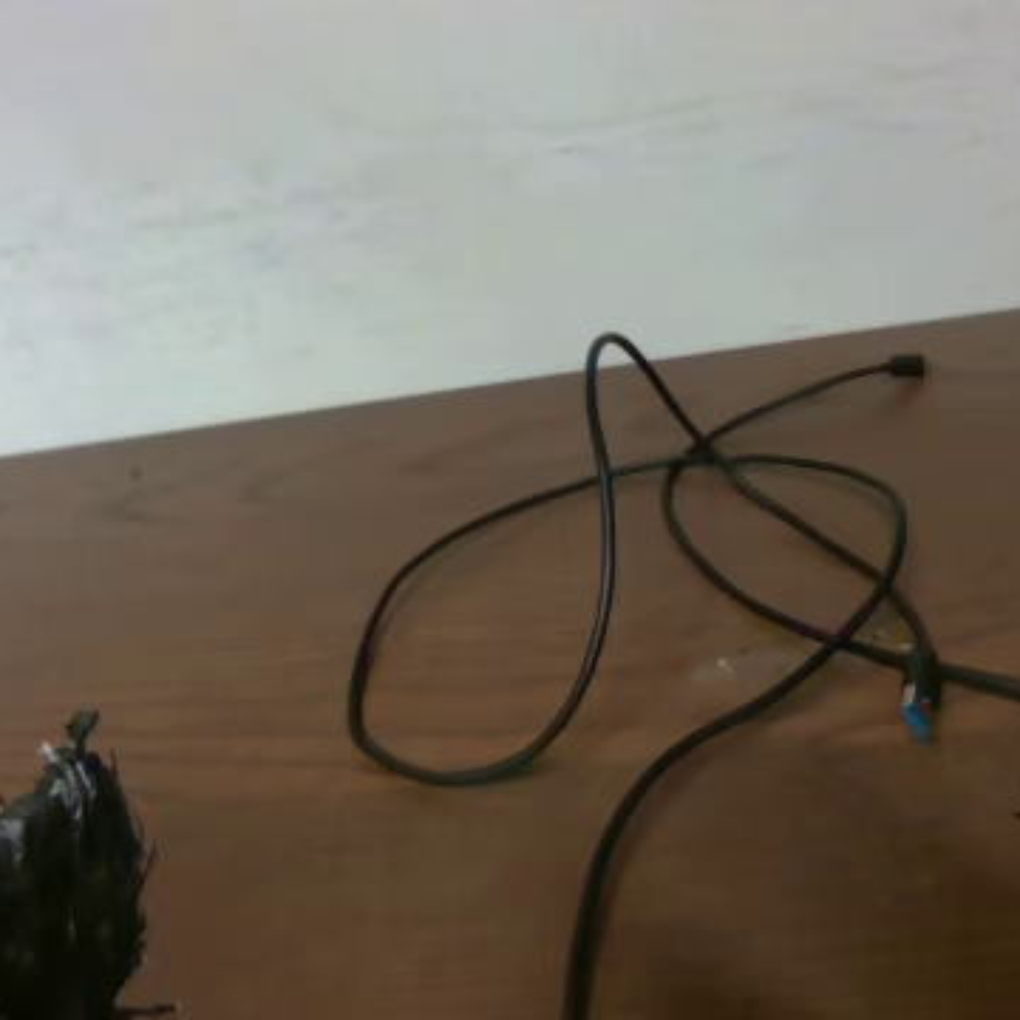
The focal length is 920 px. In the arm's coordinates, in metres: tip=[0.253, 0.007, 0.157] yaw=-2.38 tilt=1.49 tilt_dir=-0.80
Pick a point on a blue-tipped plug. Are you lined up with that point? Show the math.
Blue-tipped plug: at (922, 698)
Where the gripper would land if it went straight down: below the picture
Error right in the picture ~ 0.099 m
Error up in the picture ~ 0.186 m
Picture right, in the arm's axes = (cos(yaw), sin(yaw)) = (cos(-2.38), sin(-2.38)) = (-0.724, -0.690)
Picture up, in the arm's axes = (-sin(yaw), cos(yaw)) = (0.690, -0.724)
Move = error right * picture right + error up * picture up = 0.099 * (-0.724, -0.690) + 0.186 * (0.690, -0.724) = (0.057, -0.203) m
Target = tip + move = (0.253, 0.007) + (0.057, -0.203) = (0.310, -0.196) m
Length of the move = sqrt(0.057**2 + (-0.203)**2) = 0.211 m
Lined up (within 0.02 m)? 0.211 >= 0.02, so no
